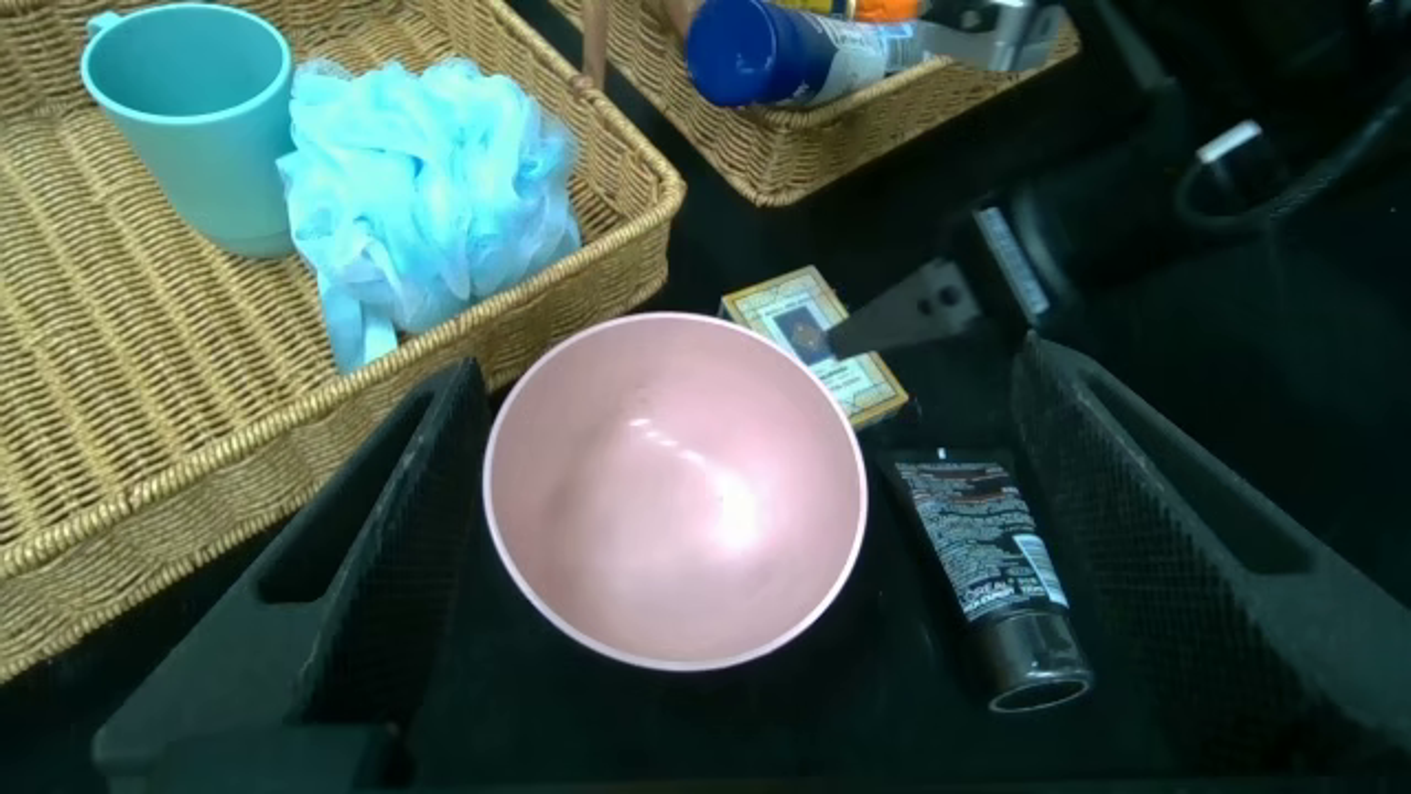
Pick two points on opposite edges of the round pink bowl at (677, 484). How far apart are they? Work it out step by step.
Real size: about 14.6 cm
Opposite edges: (542, 359), (807, 625)
Size in the image = sqrt((807 - 542)^2 + (625 - 359)^2) = 375 px
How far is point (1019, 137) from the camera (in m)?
0.518
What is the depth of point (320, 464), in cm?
30.5
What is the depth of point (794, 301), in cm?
39.2
